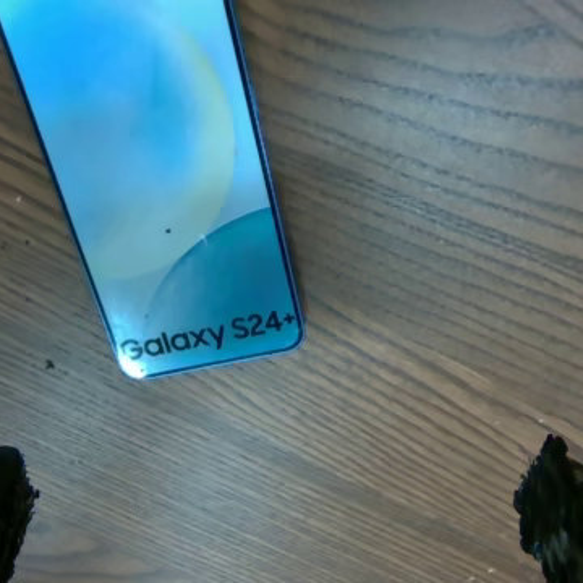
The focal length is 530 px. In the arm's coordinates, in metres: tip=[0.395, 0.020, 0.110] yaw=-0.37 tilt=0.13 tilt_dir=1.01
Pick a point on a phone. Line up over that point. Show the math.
Phone: at (128, 65)
Where the gripper would land: (277, 290)
Offset right in the image ≈ -0.048 m
Offset up in the image ≈ 0.077 m
Image right, in the arm's axes = (cos(yaw), sin(yaw)) = (cos(-0.37), sin(-0.37)) = (0.932, -0.362)
Image up, in the arm's axes = (-sin(yaw), cos(yaw)) = (0.362, 0.932)
Move = offset right * image right + offset up * image up = -0.048 * (0.932, -0.362) + 0.077 * (0.362, 0.932) = (-0.017, 0.089) m
Target = tip + move = (0.395, 0.020) + (-0.017, 0.089) = (0.378, 0.109) m
Distance to move = sqrt((-0.017)^2 + 0.089^2) = 0.091 m
Lined up before moving (within 0.02 m)? 0.091 >= 0.02, so no
